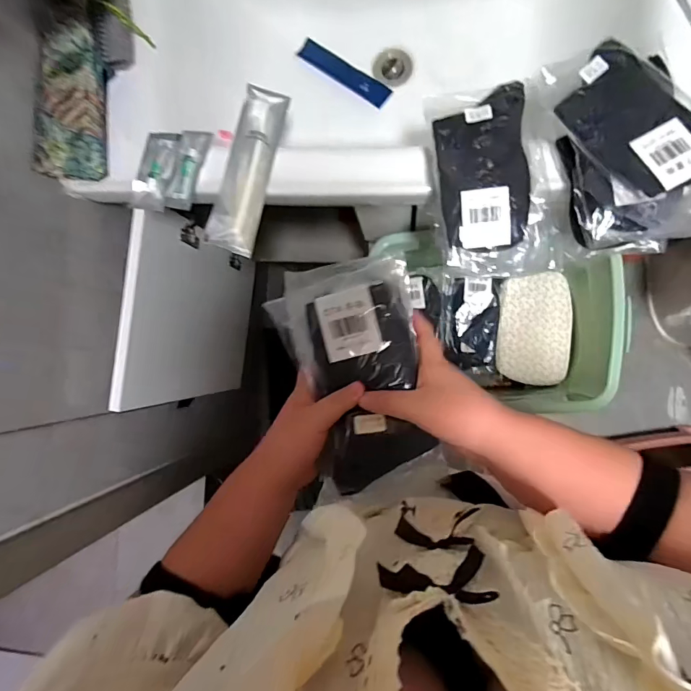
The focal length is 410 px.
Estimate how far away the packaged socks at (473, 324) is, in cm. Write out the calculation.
Endpoints: (471, 277), (465, 370)
Actual span: about 16.5 cm
Apparent span = sqrt((471 - 465)^2 + (370 - 277)^2) = 93 px
Depth = focal length * actual span / apparent span = 410 * 16.5 / 93 = 72.7 cm
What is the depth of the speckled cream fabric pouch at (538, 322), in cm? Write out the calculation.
Endpoints: (539, 273), (532, 386)
Actual span: about 19.4 cm
Apparent span = sqrt((539 - 532)^2 + (386 - 273)^2) = 113 px
Depth = focal length * actual span / apparent span = 410 * 19.4 / 113 = 70.4 cm
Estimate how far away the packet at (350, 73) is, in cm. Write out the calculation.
Endpoints: (302, 46), (387, 100)
Actual span: about 15.4 cm
Apparent span = sqrt((387 - 302)^2 + (100 - 46)^2) = 101 px
Depth = focal length * actual span / apparent span = 410 * 15.4 / 101 = 62.5 cm
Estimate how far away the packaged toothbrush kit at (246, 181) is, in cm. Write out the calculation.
Endpoints: (271, 91), (226, 250)
Actual span: about 19.7 cm
Apparent span = sqrt((271 - 226)^2 + (250 - 91)^2) = 165 px
Depth = focal length * actual span / apparent span = 410 * 19.7 / 165 = 49.0 cm
